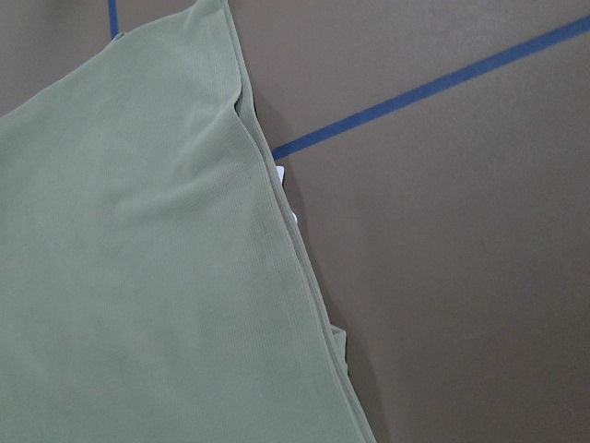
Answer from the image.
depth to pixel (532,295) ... 0.234m
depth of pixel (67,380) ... 0.342m
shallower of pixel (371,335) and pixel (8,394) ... Pixel (371,335)
